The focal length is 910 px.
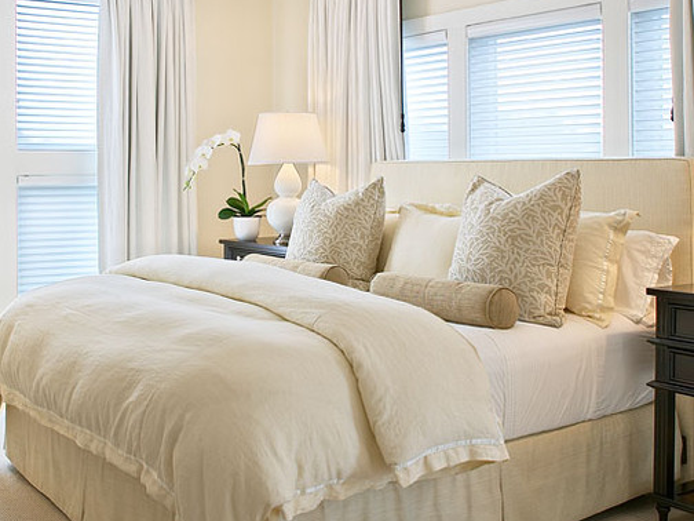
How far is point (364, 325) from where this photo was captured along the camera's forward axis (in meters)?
2.57

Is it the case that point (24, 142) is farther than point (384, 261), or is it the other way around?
point (24, 142)

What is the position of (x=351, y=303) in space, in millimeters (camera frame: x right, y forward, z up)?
(12, 2716, -126)

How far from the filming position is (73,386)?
9.32ft

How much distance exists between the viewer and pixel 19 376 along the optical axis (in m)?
3.24

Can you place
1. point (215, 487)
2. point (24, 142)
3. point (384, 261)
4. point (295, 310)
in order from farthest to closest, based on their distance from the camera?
point (24, 142) → point (384, 261) → point (295, 310) → point (215, 487)

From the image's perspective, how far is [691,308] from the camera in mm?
3005

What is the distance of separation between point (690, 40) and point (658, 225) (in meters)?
0.71

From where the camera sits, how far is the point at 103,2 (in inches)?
202

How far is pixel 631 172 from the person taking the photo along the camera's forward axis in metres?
3.61

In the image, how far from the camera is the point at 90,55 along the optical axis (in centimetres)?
521

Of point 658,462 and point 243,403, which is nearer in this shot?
point 243,403

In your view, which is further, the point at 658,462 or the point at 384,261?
the point at 384,261

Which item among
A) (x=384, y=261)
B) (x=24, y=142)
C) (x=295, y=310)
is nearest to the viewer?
(x=295, y=310)

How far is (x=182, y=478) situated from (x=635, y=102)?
8.50 ft

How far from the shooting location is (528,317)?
314 centimetres

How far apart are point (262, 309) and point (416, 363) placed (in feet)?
1.97

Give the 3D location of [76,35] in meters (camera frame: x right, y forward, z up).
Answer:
(-1.58, 5.16, 1.31)

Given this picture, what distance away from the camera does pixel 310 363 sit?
243cm

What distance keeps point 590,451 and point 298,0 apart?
141 inches

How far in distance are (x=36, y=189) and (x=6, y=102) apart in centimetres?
52

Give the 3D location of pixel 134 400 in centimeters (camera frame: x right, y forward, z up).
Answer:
(-59, 251, -38)

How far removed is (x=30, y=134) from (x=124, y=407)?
9.80 ft
